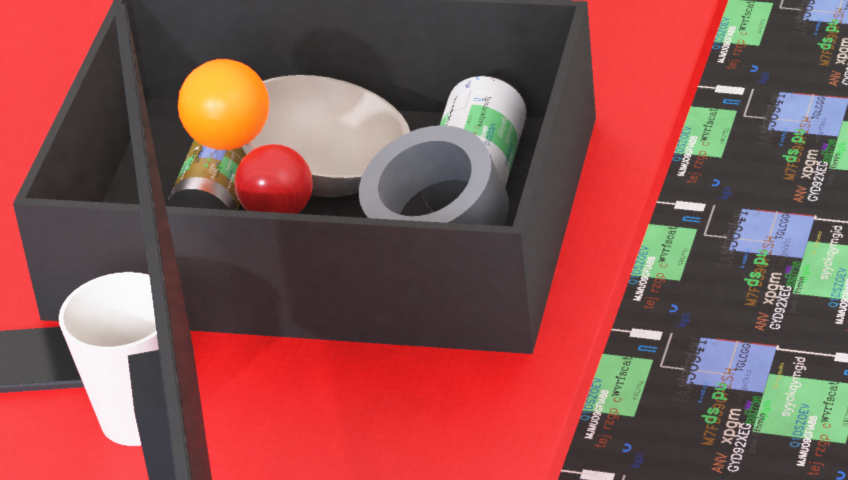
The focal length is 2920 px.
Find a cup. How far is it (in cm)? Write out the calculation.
Pixel: (105, 342)
Endpoints: (101, 277), (123, 444)
Span in the image = √((123 − 101)² + (444 − 277)²) = 168 px
Physical span ≈ 12.7 cm
Depth = focal length × physical span / span in the image = 2920 × 12.7 / 168 = 220.7 cm
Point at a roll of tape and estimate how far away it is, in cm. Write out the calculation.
Pixel: (432, 166)
Endpoints: (365, 169), (499, 177)
Span in the image = √((499 − 365)² + (177 − 169)²) = 134 px
Physical span ≈ 11.0 cm
Depth = focal length × physical span / span in the image = 2920 × 11.0 / 134 = 239.7 cm
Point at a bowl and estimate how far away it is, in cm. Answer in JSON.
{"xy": [329, 128], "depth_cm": 245.2}
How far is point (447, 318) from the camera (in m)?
2.23
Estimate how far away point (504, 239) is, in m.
2.17
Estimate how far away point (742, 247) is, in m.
3.41
